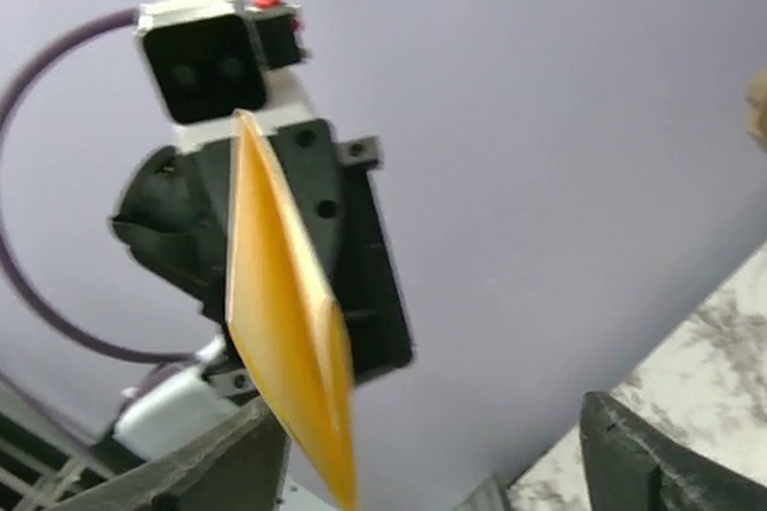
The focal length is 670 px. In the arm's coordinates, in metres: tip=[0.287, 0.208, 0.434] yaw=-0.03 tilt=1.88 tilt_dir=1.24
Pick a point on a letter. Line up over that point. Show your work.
Letter: pixel (292, 331)
Where the gripper would land: (432, 405)
Offset right in the picture ≈ -0.002 m
Offset up in the picture ≈ -0.011 m, ignoring height (the point only appears above the landing spot because of the viewpoint)
Picture right, in the arm's axes = (cos(yaw), sin(yaw)) = (cos(-0.03), sin(-0.03)) = (1.000, -0.030)
Picture up, in the arm's axes = (-sin(yaw), cos(yaw)) = (0.030, 1.000)
Move = offset right · picture right + offset up · picture up = -0.002 · (1.000, -0.030) + (-0.011) · (0.030, 1.000) = (-0.002, -0.011) m
New position = tip + move = (0.287, 0.208) + (-0.002, -0.011) = (0.285, 0.197) m
Length of the move = √((-0.002)² + (-0.011)²) = 0.011 m
Lined up before moving (within 0.02 m)? 0.011 < 0.02, so yes
